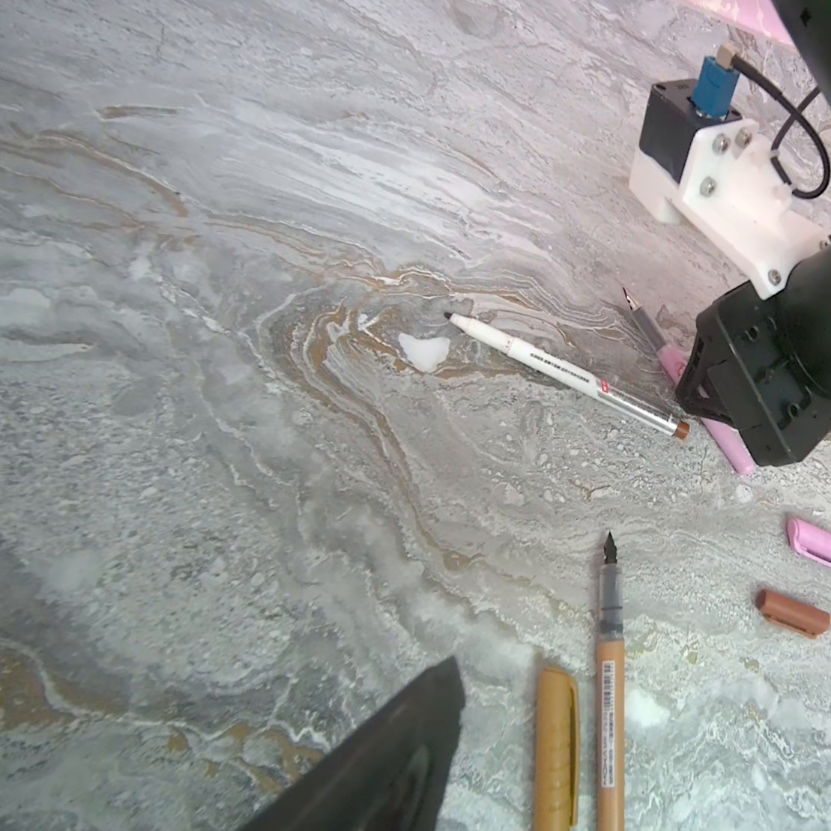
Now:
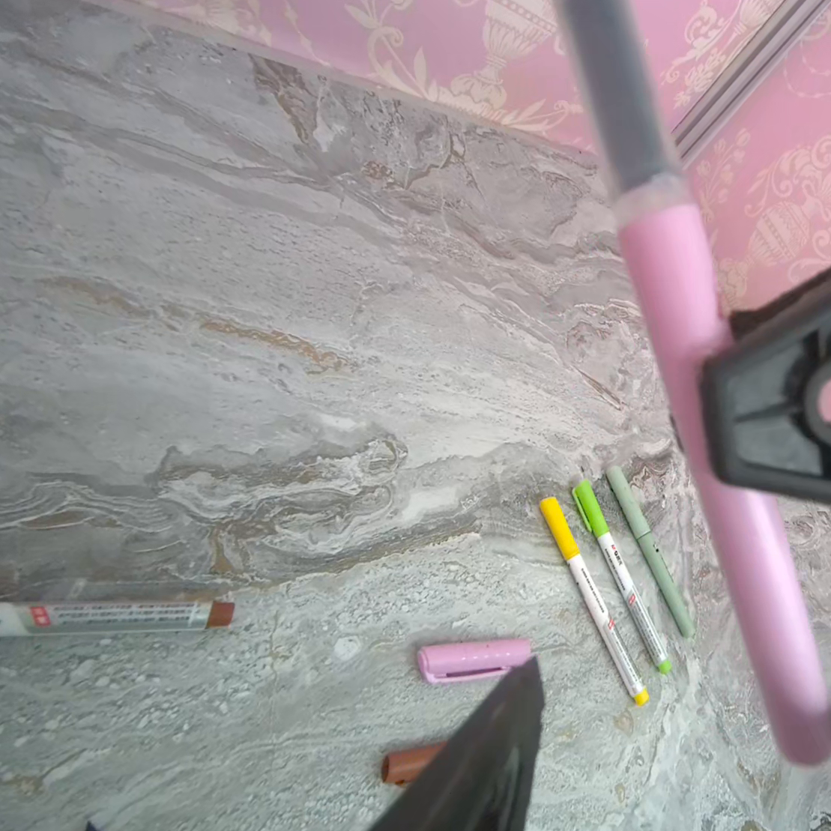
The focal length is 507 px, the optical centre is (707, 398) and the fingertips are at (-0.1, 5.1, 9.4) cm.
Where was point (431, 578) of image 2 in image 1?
[802, 467]
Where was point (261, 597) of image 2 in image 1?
[699, 430]
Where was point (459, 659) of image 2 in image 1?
[820, 542]
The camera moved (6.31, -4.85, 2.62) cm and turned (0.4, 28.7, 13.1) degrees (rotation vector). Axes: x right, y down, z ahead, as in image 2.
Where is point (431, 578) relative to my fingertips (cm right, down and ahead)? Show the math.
In image 1: (802, 467)
Lens distortion: small
With the camera's turn undone = (802, 467) rotated by (-0.4, -28.7, -13.1) degrees = (558, 479)
Shift in x = 558 - 431 = 127 px
Pixels from centre = 558 - 707 = -149 px
Depth = (focal length × move right - pixels from centre × move ahead) / shift = (507 × 6.31 - (-149) × 2.62) / 127 = (3199.17 - (-390.38)) / 127 = 3589.55 / 127 = 28.3 cm
Right of the camera ≈ -15.4 cm
Down from the camera ≈ 9.4 cm
Offset = (right, down, depth) - fingertips = (-15.4, 9.4, 28.3) - (-0.1, 5.1, 9.4) = (-15.3, 4.3, 18.9) cm
Between the fingers? no
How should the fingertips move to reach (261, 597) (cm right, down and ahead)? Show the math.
In image 1: (699, 430)
Lens distortion: small
With the camera's turn undone = (699, 430) rotated by (-0.4, -28.7, -13.1) degrees = (431, 472)
Shift in x = 431 - 261 = 170 px
Pixels from centre = 431 - 707 = -276 px
Depth = (focal length × move right - pixels from centre × move ahead) / shift = (507 × 6.31 - (-276) × 2.62) / 170 = (3199.17 - (-723.12)) / 170 = 3922.29 / 170 = 23.1 cm
Right of the camera ≈ -20.4 cm
Down from the camera ≈ 8.5 cm
Offset = (right, down, depth) - fingertips = (-20.4, 8.5, 23.1) - (-0.1, 5.1, 9.4) = (-20.3, 3.4, 13.7) cm
Between the fingers? no
